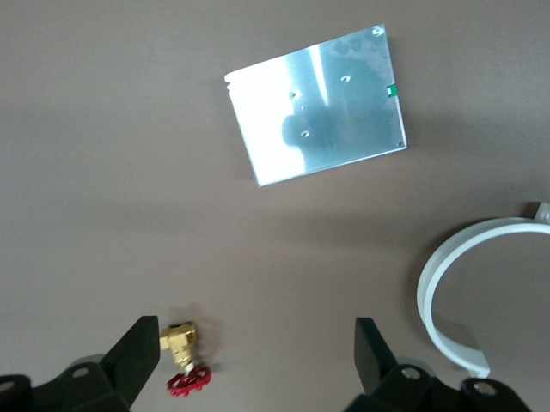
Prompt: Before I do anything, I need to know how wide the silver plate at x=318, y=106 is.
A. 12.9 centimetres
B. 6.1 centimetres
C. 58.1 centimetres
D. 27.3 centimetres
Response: A. 12.9 centimetres

